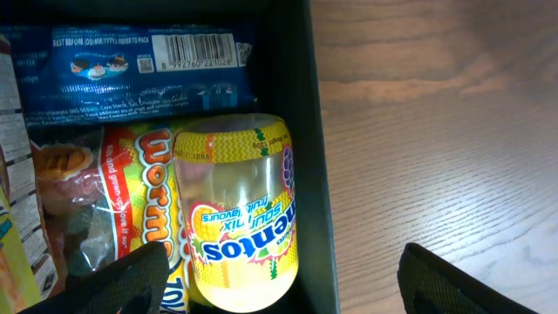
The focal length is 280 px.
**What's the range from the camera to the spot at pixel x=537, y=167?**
306 millimeters

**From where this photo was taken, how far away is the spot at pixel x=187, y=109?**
135 millimeters

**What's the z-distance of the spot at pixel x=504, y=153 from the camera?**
283 millimeters

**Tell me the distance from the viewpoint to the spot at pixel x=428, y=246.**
260 millimeters

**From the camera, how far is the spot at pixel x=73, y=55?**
112 millimeters

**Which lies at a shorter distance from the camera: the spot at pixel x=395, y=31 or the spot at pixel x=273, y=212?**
the spot at pixel x=273, y=212

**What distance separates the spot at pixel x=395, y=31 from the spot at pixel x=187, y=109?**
172 millimeters

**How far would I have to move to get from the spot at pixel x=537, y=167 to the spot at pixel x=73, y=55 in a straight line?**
415 millimeters

